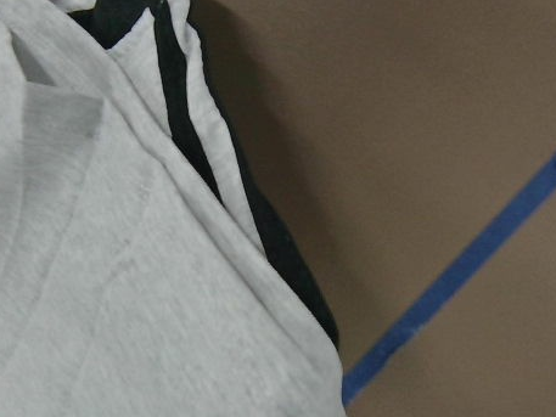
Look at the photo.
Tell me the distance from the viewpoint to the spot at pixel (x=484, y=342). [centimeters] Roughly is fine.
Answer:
25cm
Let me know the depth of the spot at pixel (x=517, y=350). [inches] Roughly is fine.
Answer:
10in
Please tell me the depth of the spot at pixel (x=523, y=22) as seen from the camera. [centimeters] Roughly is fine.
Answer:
22cm
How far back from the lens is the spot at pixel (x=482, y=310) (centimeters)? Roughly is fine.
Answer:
25cm
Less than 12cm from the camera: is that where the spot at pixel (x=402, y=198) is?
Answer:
No
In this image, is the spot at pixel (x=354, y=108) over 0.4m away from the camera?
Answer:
No
